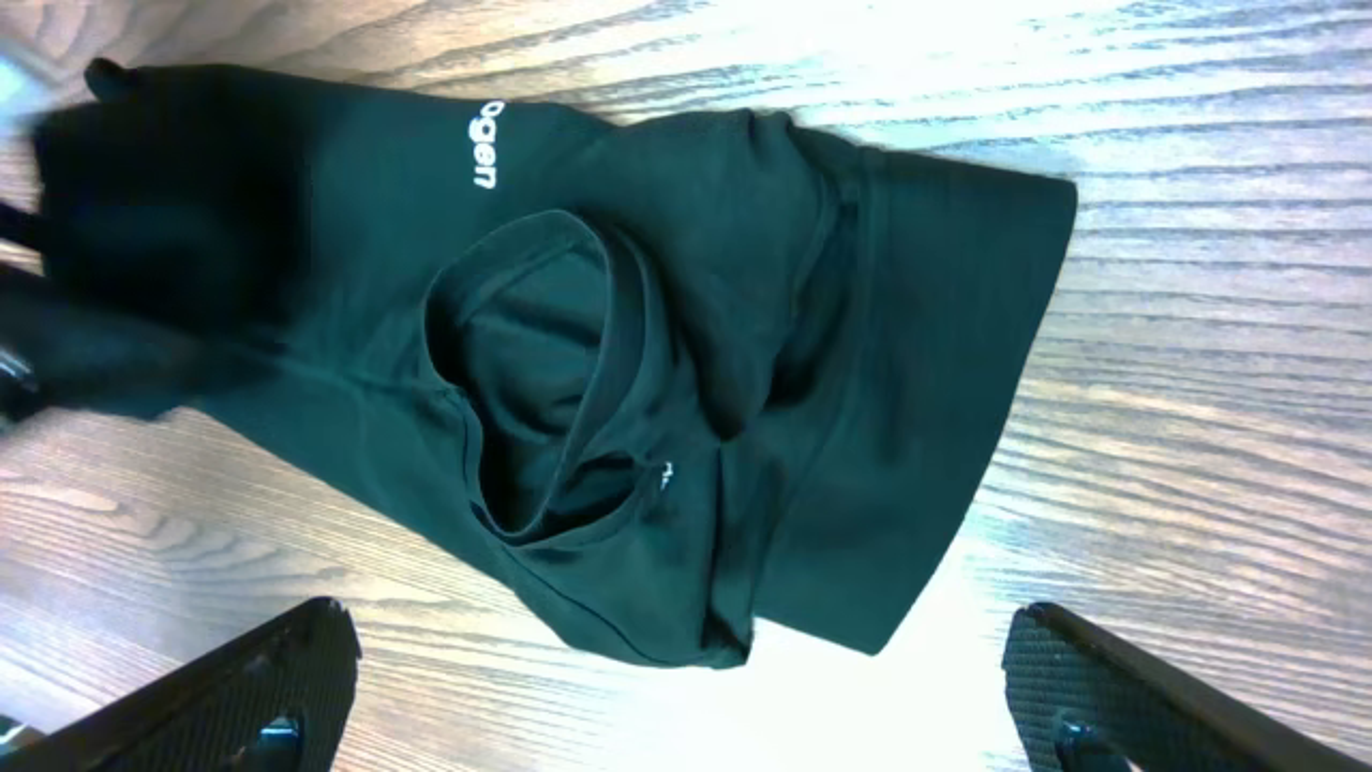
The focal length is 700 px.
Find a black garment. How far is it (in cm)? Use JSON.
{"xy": [635, 346], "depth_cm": 21.7}
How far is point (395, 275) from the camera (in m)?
0.284
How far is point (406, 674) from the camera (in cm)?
39.9
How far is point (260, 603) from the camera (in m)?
0.425
